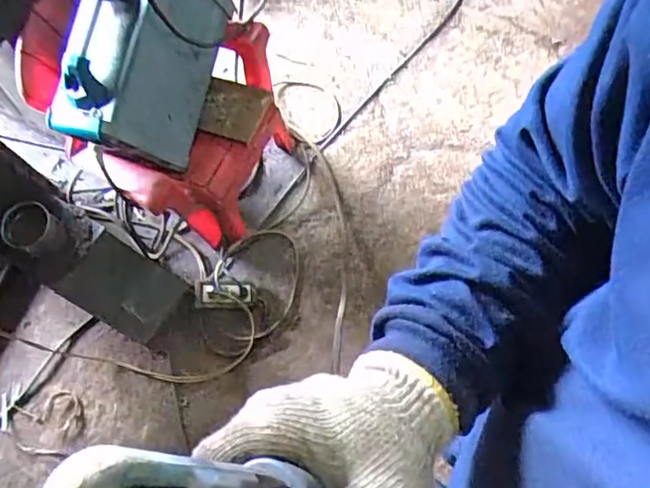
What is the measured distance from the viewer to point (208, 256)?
136.3cm

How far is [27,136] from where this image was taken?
1.512 meters

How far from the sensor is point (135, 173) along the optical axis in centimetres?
108.4

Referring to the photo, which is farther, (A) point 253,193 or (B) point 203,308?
(A) point 253,193

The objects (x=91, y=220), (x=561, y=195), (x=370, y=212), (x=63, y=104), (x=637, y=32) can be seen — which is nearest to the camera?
(x=637, y=32)

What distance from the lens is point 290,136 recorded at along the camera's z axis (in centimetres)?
140.9

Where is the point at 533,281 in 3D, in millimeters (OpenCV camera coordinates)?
(115, 21, 312)

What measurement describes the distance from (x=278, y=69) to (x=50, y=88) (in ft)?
1.989

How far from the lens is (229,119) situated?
1.216 metres

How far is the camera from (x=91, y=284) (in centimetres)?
113.4

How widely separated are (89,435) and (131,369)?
16.0 centimetres

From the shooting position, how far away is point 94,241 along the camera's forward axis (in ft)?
3.676

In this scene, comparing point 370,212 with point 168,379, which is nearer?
point 168,379

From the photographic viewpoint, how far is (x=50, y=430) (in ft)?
4.046

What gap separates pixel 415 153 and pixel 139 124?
0.690m

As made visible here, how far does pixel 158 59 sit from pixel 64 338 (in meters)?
0.664

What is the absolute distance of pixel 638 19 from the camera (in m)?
0.229

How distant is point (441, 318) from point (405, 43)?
1.389 metres

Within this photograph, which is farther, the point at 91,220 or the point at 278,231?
the point at 278,231

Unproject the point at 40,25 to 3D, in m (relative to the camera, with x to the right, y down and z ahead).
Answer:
(-0.518, -0.397, 1.034)

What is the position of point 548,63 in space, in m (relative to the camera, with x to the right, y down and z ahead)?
(0.622, -0.503, 1.583)

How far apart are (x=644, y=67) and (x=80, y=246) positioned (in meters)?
1.061

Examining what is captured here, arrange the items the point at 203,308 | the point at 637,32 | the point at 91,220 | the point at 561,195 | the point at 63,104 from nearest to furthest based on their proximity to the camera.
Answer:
the point at 637,32 < the point at 561,195 < the point at 63,104 < the point at 91,220 < the point at 203,308
